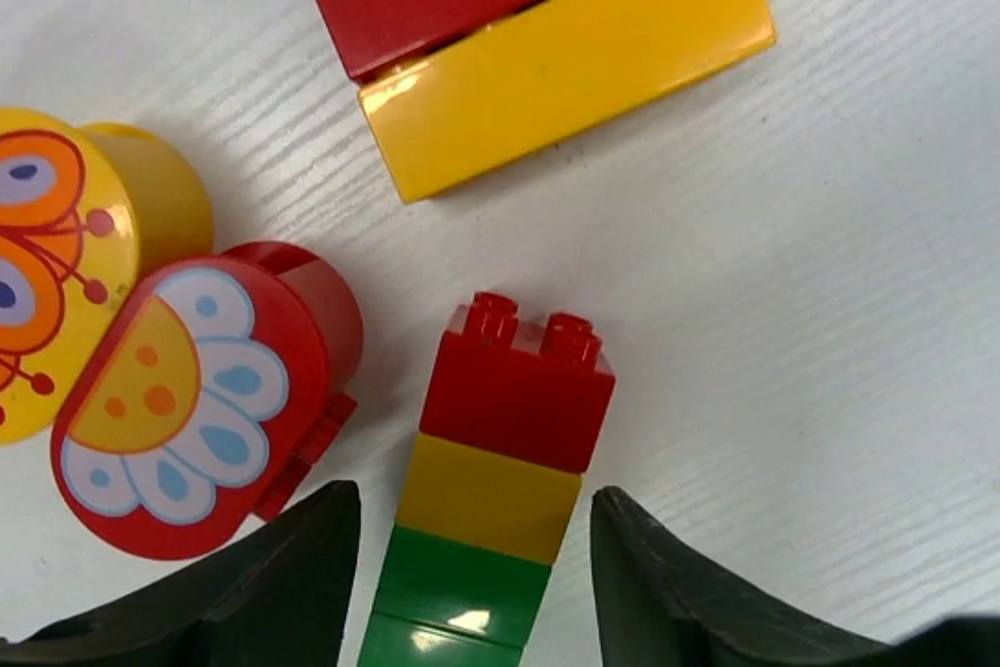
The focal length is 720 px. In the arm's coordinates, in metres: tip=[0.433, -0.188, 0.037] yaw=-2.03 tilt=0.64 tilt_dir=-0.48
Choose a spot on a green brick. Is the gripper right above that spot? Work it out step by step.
Green brick: at (413, 662)
Spot straight below the gripper: (469, 499)
Error right in the image ~ -0.012 m
Error up in the image ~ -0.033 m
Image right, in the arm's axes = (cos(yaw), sin(yaw)) = (cos(-2.03), sin(-2.03)) = (-0.443, -0.896)
Image up, in the arm's axes = (-sin(yaw), cos(yaw)) = (0.896, -0.443)
Move = error right * image right + error up * image up = -0.012 * (-0.443, -0.896) + (-0.033) * (0.896, -0.443) = (-0.024, 0.025) m
Target = tip + move = (0.433, -0.188) + (-0.024, 0.025) = (0.409, -0.163) m
Distance to move = sqrt((-0.024)**2 + 0.025**2) = 0.035 m
Lined up (within 0.02 m)? 0.035 >= 0.02, so no
